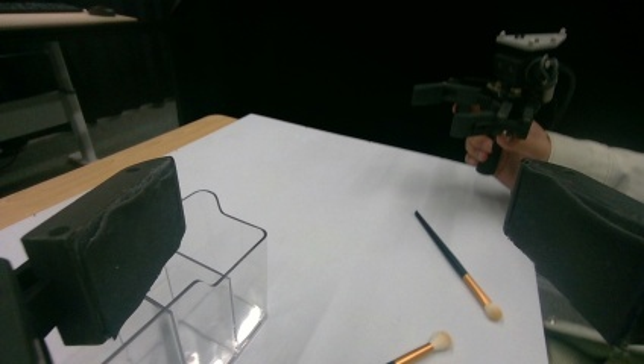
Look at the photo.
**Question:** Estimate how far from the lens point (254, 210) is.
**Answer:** 396 mm.

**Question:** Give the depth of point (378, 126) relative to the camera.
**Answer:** 918 mm.

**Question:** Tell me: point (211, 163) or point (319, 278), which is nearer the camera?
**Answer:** Point (319, 278).

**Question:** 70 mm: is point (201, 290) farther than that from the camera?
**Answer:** Yep.

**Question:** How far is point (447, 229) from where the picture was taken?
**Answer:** 388 mm.

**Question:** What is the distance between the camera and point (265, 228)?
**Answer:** 369 mm.

